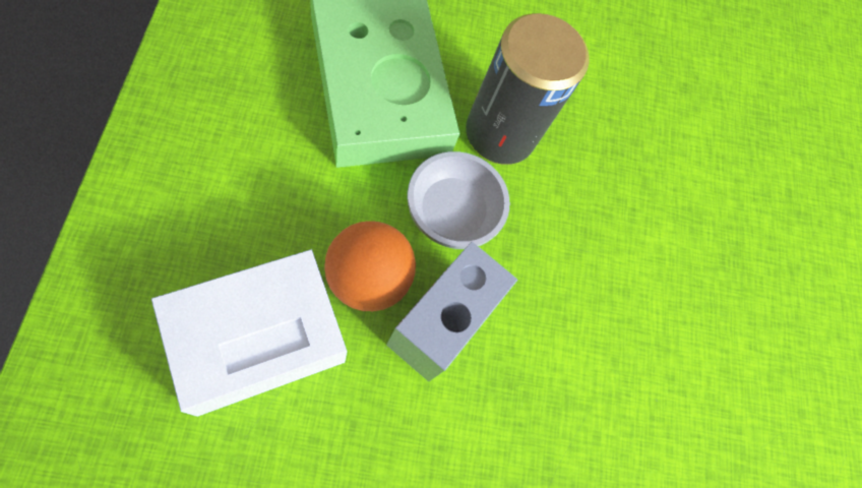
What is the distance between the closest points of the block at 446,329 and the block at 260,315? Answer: 3.4 cm
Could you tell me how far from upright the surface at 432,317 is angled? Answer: 90 degrees
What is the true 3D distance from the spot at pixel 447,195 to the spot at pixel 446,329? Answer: 14.0 cm
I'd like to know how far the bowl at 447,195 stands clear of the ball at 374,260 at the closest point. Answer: 2.0 cm
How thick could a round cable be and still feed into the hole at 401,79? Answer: 5.0 cm
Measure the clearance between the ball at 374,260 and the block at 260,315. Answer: 0.5 cm
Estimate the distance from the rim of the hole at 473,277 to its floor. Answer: 0.4 cm
